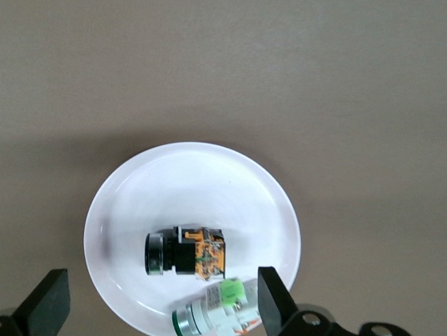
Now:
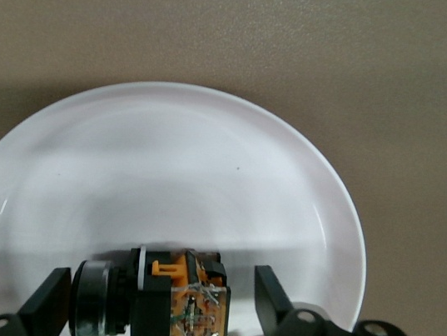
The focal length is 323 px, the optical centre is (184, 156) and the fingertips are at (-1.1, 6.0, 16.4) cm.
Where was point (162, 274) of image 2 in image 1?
[190, 237]
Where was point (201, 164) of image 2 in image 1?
[209, 181]
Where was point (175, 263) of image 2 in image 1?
[197, 233]
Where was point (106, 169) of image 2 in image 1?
[160, 185]
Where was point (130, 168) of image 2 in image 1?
[172, 184]
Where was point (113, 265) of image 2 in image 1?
[164, 235]
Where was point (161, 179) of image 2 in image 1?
[188, 189]
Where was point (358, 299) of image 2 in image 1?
[298, 248]
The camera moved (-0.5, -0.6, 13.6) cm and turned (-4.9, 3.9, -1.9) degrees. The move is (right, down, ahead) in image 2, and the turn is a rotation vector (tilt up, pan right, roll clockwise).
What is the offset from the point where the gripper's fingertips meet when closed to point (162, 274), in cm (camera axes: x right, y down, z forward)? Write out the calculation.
Same point in image 1: (190, 237)
Lens distortion: small
Corrected for the turn = (190, 237) rotated by (4.9, -3.9, 1.9) degrees = (166, 208)
Shift in y = 208 - 274 = -66 px
Pixels from centre = 208 - 156 = 52 px
Depth = (focal length * move down - pixels from centre * move ahead) / shift = (323 * (-0.6) - 52 * 13.6) / (-66) = (-193.8 - 707.2) / (-66) = -901 / (-66) = 13.7 cm
Right of the camera = (x - centre x) * depth / focal length = (162 - 184) * 13.7 / 323 = -0.9 cm
Down from the camera = (y - centre y) * depth / focal length = (274 - 156) * 13.7 / 323 = 5.0 cm
Offset = (right, down, depth) - fingertips = (-0.9, 5.0, 13.7) - (-1.1, 6.0, 16.4) = (0.2, -1.0, -2.7) cm
Between the fingers? maybe
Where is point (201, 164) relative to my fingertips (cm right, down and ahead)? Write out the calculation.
Same point in image 1: (209, 181)
Lens distortion: small
Corrected for the turn = (209, 181) rotated by (4.9, -3.9, 1.9) degrees = (187, 154)
Shift in x = 187 - 201 = -14 px
Pixels from centre = 187 - 184 = 3 px
Depth = (focal length * move right - pixels from centre * move ahead) / shift = (323 * (-0.5) - 3 * 13.6) / (-14) = (-161.5 - 40.8) / (-14) = -202.3 / (-14) = 14.5 cm
Right of the camera = (x - centre x) * depth / focal length = (201 - 184) * 14.5 / 323 = 0.8 cm
Down from the camera = (y - centre y) * depth / focal length = (164 - 156) * 14.5 / 323 = 0.4 cm
Offset = (right, down, depth) - fingertips = (0.8, 0.4, 14.5) - (-1.1, 6.0, 16.4) = (1.9, -5.6, -1.9) cm
Between the fingers? no
